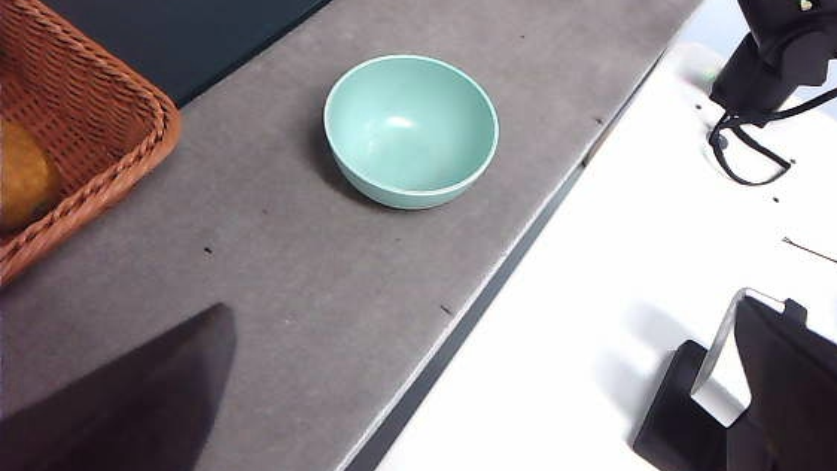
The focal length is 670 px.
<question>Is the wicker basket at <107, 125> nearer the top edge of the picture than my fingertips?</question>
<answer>yes</answer>
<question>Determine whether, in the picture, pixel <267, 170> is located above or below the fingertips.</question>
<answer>above</answer>
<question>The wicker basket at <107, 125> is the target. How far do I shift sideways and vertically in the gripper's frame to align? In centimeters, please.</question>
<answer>24.8 to the left, 6.5 down</answer>
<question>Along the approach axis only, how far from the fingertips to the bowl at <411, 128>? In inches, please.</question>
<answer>15.4</answer>
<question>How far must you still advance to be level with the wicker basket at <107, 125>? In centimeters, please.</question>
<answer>31.6</answer>
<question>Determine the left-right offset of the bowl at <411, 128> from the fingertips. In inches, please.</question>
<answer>2.4 to the left</answer>
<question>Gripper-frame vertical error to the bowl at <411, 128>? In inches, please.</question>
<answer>3.6 down</answer>
